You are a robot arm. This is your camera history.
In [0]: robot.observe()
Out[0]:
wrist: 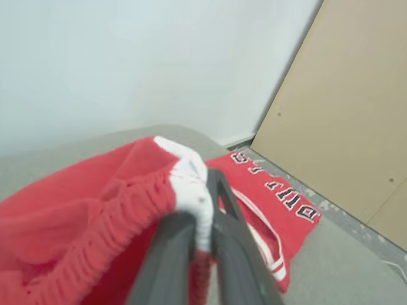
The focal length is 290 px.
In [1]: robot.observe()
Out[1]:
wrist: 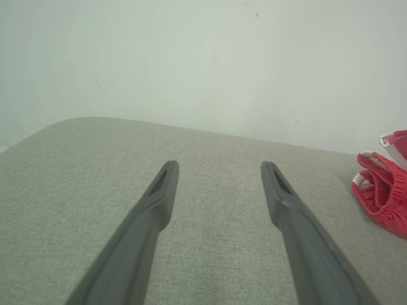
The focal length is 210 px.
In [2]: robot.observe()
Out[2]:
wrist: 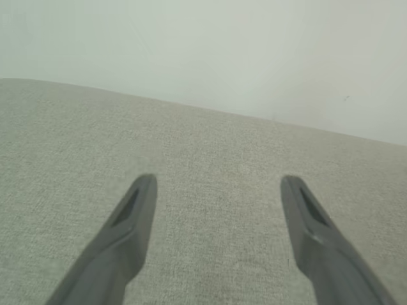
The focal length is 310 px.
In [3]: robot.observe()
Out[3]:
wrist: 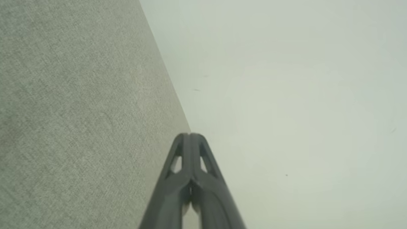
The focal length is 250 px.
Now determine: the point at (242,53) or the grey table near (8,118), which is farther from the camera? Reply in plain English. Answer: That's the point at (242,53).
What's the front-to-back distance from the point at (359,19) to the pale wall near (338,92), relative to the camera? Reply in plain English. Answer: That's about 90 mm.
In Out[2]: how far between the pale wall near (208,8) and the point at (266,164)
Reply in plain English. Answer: Around 339 mm.
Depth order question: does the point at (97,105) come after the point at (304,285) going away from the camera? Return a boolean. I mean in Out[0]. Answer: True
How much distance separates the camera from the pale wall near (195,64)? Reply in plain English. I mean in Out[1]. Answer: Roughly 559 mm from the viewpoint.
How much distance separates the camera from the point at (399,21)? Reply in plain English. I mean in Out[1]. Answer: The depth is 466 mm.
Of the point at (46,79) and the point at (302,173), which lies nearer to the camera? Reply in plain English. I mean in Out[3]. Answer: the point at (46,79)
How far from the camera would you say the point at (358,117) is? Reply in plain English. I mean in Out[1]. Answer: 584 mm from the camera.
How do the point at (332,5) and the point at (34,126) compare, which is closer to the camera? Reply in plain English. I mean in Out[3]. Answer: Going with the point at (34,126).
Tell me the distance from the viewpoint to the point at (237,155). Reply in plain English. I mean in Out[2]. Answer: The point at (237,155) sits about 300 mm away.
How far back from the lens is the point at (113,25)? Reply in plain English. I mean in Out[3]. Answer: The camera is 277 mm from the point at (113,25).
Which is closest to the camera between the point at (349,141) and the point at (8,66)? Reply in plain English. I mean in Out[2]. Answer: That would be the point at (349,141).
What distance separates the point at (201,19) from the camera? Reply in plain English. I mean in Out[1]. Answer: It's about 512 mm away.
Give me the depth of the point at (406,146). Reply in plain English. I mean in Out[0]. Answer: I'd say 957 mm.
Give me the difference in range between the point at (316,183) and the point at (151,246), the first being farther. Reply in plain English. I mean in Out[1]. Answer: I'd say 237 mm.
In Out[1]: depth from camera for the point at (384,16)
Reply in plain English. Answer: Roughly 466 mm.
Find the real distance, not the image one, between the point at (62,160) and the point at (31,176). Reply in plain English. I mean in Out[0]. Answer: approx 55 mm
